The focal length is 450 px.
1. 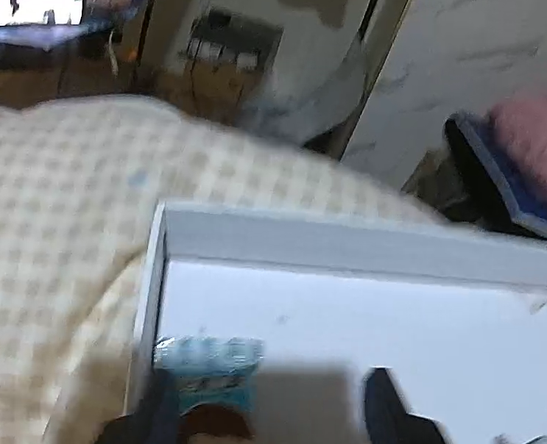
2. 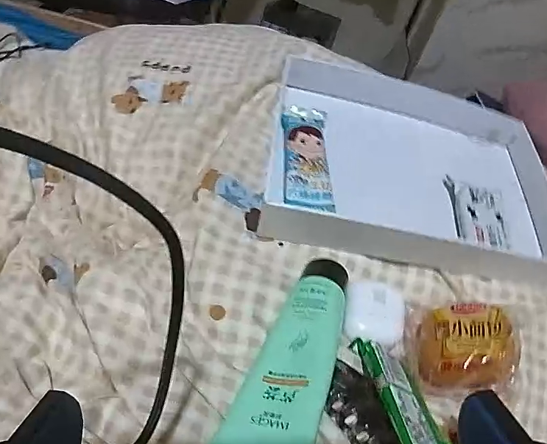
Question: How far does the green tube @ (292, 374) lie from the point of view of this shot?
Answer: 8.9 inches.

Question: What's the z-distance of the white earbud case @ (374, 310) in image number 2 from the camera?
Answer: 11.5 inches.

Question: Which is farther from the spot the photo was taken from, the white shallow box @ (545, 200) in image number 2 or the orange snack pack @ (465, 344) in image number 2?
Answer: The white shallow box.

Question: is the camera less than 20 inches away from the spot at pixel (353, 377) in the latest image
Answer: Yes.

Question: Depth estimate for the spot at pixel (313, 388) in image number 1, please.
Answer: 7.0 inches.

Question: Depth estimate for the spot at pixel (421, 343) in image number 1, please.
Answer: 7.9 inches.

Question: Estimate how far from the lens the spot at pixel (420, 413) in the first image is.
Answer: 7.0 inches.

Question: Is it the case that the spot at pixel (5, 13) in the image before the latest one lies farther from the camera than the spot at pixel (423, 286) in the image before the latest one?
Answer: Yes.

